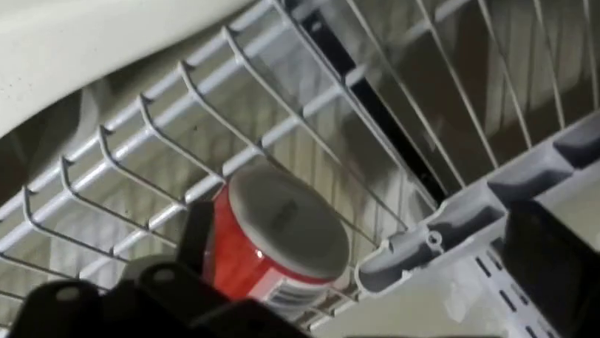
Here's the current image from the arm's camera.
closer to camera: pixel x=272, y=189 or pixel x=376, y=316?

It looks like pixel x=272, y=189 is nearer.

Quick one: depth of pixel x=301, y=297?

Roughly 23 cm.

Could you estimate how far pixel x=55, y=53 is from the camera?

42 cm or so.

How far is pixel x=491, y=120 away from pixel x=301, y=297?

Somewhere around 18 cm.

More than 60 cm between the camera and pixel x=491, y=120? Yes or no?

no

